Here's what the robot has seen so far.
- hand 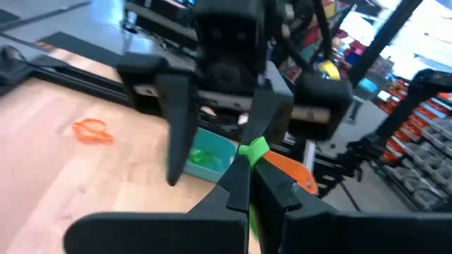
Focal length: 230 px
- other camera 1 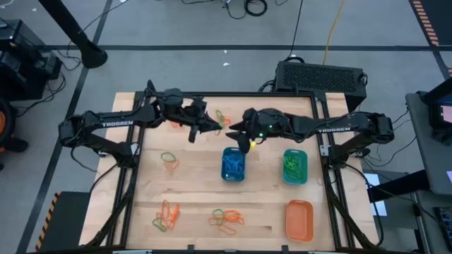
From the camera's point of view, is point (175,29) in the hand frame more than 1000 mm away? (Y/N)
N
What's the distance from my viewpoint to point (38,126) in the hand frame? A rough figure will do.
416 mm
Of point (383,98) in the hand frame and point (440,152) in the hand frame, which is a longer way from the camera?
Point (383,98) in the hand frame
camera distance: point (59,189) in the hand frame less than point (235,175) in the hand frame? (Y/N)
N
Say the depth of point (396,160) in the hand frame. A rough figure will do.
3292 mm
